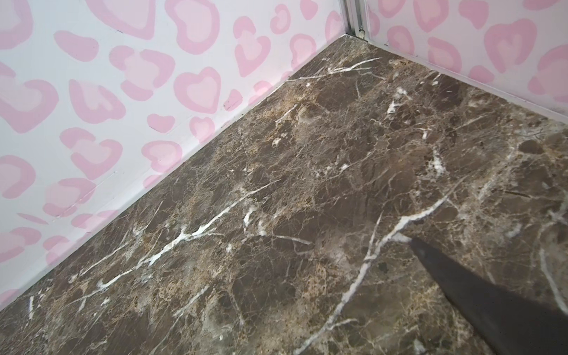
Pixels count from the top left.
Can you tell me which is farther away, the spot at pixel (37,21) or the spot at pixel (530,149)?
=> The spot at pixel (37,21).
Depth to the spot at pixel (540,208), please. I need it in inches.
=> 7.5 inches.
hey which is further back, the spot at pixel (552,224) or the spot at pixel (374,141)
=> The spot at pixel (374,141).
